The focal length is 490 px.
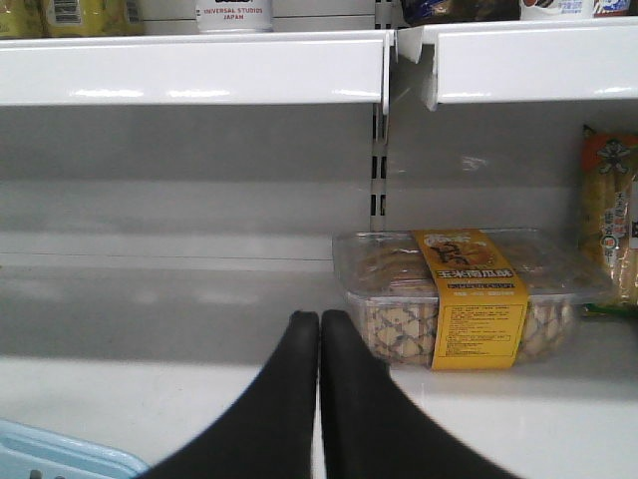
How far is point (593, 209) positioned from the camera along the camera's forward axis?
1.746ft

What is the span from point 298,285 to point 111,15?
362 millimetres

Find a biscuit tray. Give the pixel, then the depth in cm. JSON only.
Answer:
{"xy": [399, 300], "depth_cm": 41.8}

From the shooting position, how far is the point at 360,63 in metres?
0.222

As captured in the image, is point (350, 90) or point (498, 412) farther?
point (498, 412)

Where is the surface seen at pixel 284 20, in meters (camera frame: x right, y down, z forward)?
(-0.039, -0.227, 0.549)

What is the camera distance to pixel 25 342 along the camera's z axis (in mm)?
528

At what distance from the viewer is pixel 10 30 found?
40.3 cm

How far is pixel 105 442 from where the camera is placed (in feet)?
1.286

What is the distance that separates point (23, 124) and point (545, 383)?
0.661 m

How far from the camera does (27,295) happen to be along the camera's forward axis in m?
0.625

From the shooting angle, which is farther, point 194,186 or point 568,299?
point 194,186

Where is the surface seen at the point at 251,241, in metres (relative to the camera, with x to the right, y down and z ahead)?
(-0.090, 0.025, 0.654)

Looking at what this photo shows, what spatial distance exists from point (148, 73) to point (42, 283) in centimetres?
53.4

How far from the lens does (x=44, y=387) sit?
0.457 metres

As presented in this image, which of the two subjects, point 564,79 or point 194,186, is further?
point 194,186

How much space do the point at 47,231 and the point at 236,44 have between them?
57.2 cm

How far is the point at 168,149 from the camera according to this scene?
0.616 m
